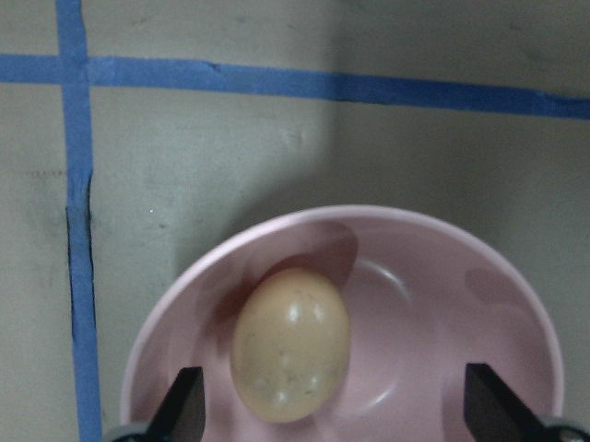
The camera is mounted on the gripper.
Of the surface at (477, 101) and the surface at (567, 404), the lower depth value goes to the surface at (477, 101).
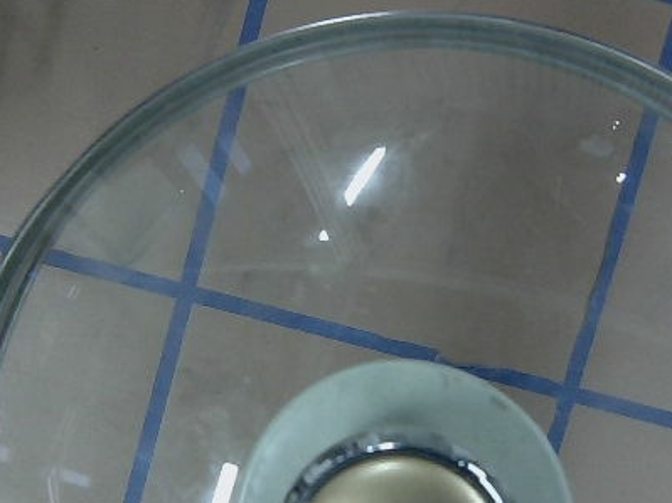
Of the surface at (298, 487) and the surface at (108, 399), the lower depth value goes to the surface at (298, 487).
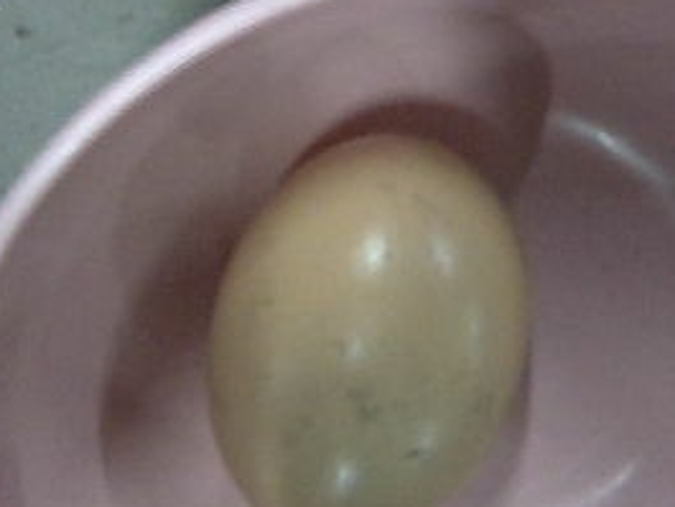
Of the surface at (347, 54) and the surface at (72, 156), the lower depth value goes to the surface at (72, 156).
